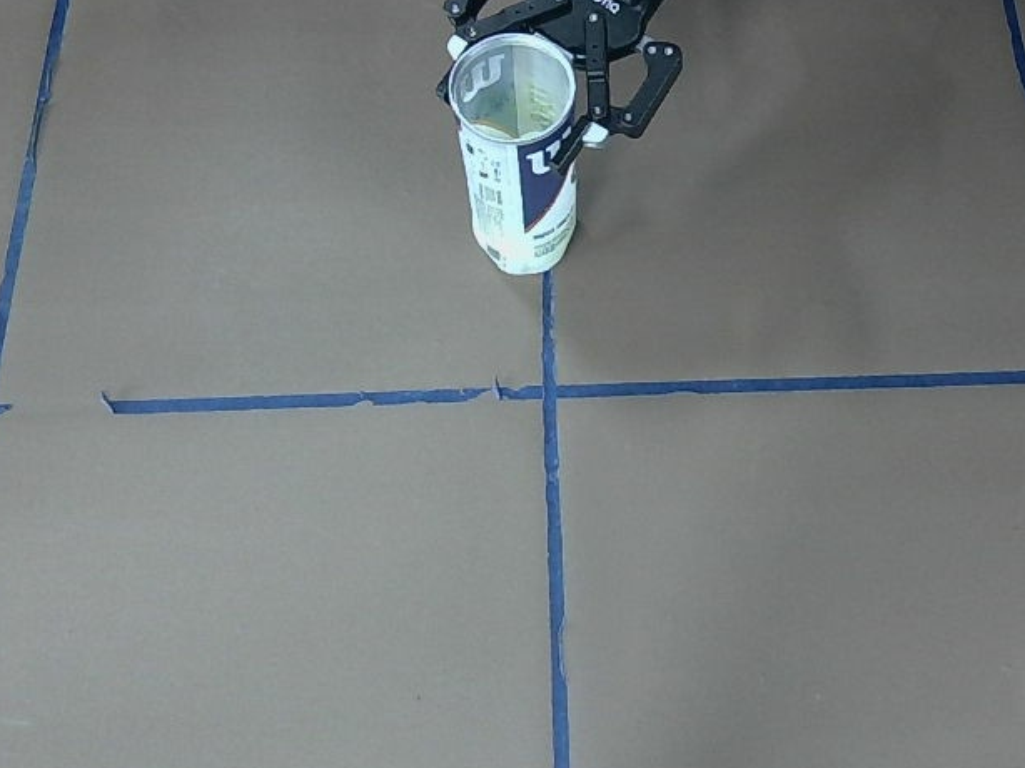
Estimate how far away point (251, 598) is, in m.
0.767
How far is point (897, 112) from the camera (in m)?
0.948
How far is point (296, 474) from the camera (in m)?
0.803
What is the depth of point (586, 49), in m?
0.705
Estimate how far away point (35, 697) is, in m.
0.735
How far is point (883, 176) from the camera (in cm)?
92.0
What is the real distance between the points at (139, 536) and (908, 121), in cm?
65.6
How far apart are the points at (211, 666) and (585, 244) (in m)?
0.387
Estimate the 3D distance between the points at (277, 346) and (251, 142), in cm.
17.2
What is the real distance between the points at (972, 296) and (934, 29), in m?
0.244
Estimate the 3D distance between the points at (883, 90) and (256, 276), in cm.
52.2
